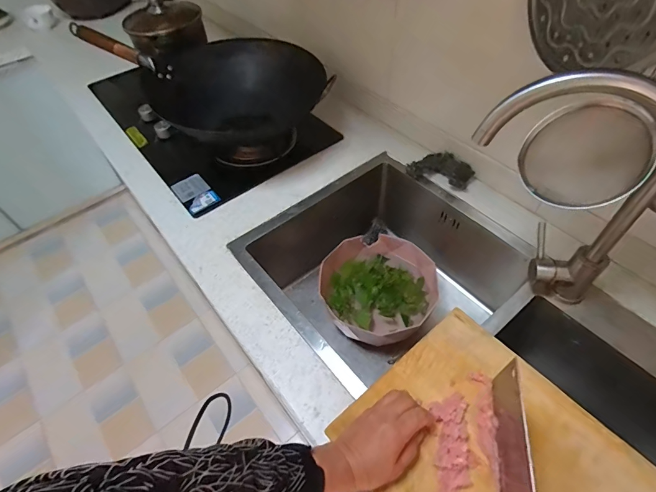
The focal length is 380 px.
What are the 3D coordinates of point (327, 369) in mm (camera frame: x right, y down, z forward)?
(-1, 186, 566)

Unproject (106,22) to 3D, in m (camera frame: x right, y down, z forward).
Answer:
(-0.731, -0.739, 1.249)

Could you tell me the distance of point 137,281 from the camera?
4.925ft

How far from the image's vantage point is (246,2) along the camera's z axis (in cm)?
140.9

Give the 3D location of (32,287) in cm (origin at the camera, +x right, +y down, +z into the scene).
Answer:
(-110.5, 15.5, 141.1)

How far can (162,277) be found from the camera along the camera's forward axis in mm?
1515

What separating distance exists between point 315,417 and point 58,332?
47.92 inches

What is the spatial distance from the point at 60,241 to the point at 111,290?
28.7 centimetres

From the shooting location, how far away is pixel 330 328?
0.813m

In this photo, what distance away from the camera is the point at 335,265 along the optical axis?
2.893 ft

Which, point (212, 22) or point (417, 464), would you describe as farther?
point (212, 22)

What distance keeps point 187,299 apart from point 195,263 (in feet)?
2.836

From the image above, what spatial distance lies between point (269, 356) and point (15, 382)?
3.688 feet

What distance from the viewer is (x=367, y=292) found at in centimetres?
81.8

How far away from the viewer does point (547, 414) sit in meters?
0.499

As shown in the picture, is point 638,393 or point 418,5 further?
point 418,5

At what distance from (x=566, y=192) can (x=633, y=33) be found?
0.225 metres

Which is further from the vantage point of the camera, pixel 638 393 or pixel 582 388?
pixel 582 388

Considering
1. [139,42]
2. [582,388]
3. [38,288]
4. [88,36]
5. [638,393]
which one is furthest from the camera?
[38,288]

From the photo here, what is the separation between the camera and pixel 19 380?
1202 millimetres

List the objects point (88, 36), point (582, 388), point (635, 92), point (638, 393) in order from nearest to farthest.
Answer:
1. point (635, 92)
2. point (638, 393)
3. point (582, 388)
4. point (88, 36)

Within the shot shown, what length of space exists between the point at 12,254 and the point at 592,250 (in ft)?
5.913

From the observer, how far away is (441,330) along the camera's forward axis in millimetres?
573
